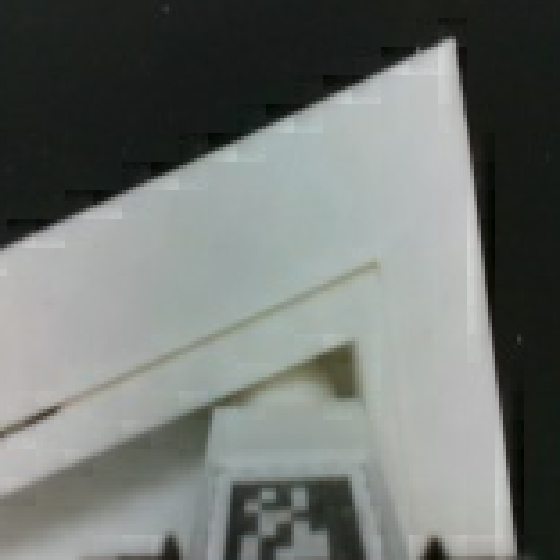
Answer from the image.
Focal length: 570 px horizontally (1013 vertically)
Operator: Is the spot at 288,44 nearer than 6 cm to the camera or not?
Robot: no
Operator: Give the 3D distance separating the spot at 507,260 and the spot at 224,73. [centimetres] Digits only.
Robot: 8
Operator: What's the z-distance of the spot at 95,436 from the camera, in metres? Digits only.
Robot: 0.12
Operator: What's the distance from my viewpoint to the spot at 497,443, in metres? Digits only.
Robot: 0.12
